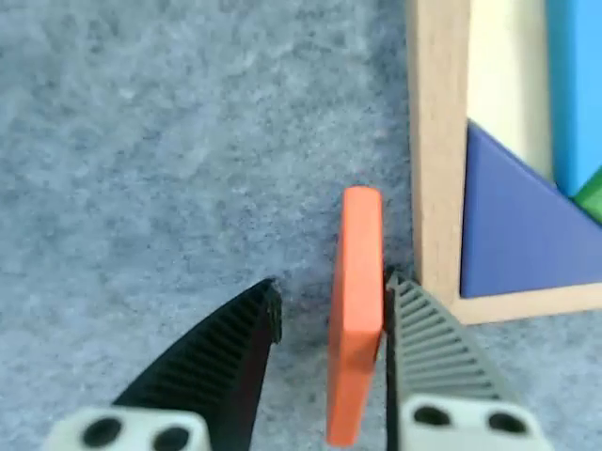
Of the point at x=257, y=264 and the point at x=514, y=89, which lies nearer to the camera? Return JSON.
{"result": "point at x=514, y=89"}
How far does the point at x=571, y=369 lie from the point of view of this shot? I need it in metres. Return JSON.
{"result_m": 0.143}
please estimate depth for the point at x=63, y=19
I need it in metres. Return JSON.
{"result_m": 0.085}
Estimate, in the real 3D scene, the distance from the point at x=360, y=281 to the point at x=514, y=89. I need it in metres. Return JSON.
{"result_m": 0.054}
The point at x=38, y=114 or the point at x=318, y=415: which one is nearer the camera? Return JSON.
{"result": "point at x=38, y=114"}
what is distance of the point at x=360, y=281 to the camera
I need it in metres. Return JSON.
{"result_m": 0.099}
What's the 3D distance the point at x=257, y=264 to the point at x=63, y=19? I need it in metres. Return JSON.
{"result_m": 0.071}
